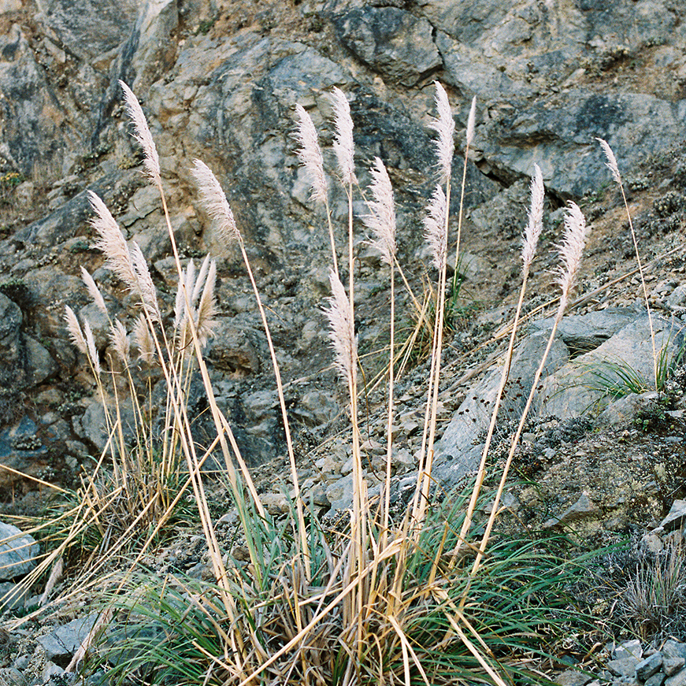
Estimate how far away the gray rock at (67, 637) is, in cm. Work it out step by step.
Endpoints: (92, 614), (57, 664)
True size: about 34.8 cm
Apparent size = sqrt((92 - 57)^2 + (664 - 614)^2) = 61 px
Focal length: about 780 px
Depth = focal length * true size / apparent size = 780 * 34.8 / 61 = 445.0 cm
